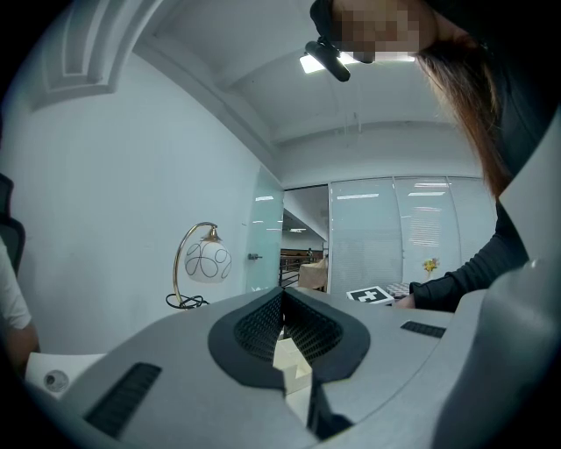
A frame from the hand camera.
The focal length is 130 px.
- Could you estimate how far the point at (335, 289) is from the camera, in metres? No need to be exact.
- 1.75 m.
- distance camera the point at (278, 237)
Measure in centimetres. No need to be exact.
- 230 cm.
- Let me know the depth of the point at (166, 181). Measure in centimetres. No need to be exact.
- 82 cm.
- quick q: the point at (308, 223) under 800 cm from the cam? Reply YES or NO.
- YES.
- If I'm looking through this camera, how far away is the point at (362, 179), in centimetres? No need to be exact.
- 192 cm.
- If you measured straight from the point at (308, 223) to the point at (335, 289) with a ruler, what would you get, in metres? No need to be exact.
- 2.06 m.
